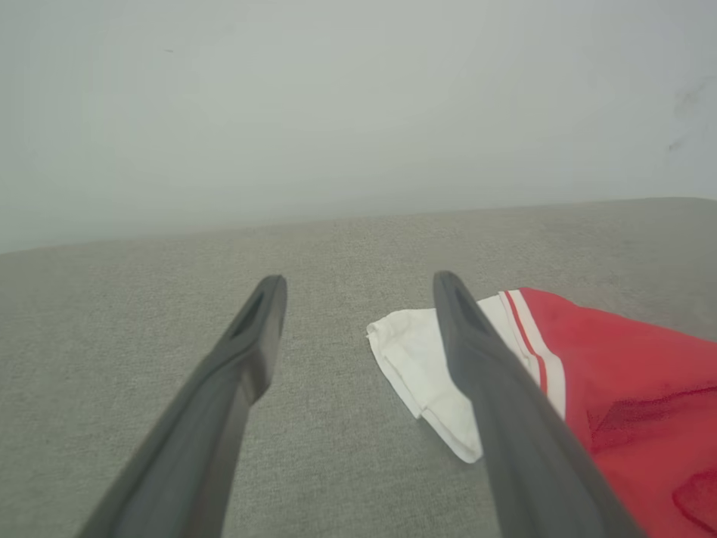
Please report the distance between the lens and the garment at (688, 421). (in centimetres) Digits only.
19.3
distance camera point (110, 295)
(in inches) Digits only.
13.2
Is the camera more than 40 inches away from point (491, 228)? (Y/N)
N
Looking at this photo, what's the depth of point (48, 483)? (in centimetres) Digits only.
21.0
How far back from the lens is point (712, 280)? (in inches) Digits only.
13.7
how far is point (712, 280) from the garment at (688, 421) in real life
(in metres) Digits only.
0.247
